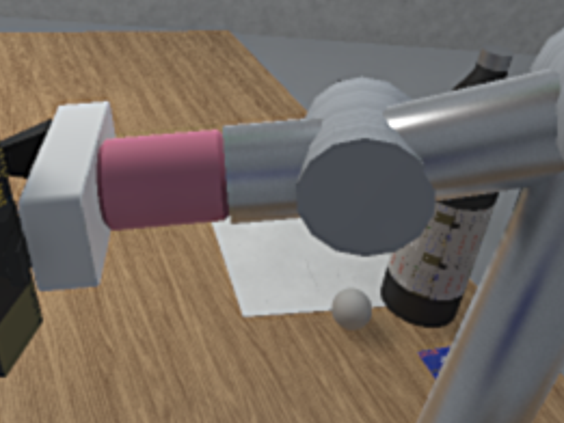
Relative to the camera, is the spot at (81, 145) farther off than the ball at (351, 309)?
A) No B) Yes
A
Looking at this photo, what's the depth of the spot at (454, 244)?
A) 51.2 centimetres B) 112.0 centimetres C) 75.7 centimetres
C
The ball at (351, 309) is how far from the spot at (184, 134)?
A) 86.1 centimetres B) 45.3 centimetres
B
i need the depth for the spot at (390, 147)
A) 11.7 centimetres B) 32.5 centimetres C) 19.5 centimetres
B
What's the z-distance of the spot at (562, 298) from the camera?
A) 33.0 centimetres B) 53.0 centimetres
A
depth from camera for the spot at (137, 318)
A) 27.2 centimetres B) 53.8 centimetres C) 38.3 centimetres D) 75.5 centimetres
D
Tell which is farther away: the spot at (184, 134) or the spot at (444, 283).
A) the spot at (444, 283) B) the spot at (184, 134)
A
